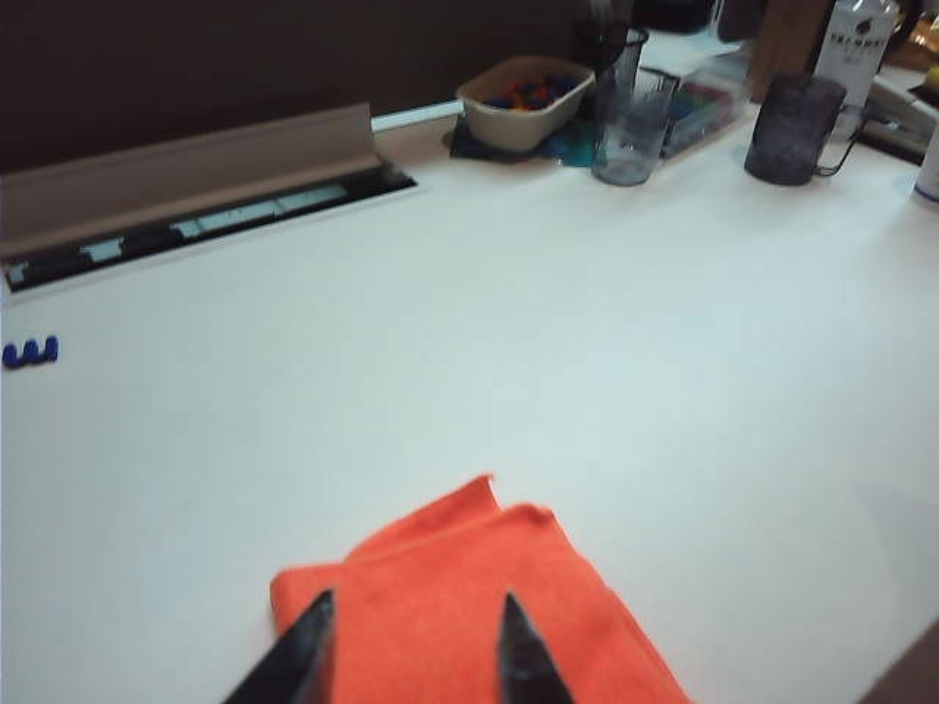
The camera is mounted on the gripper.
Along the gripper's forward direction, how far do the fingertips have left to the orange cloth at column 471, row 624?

154 mm

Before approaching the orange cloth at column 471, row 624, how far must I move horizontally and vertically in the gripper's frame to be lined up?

right 3 mm and down 191 mm

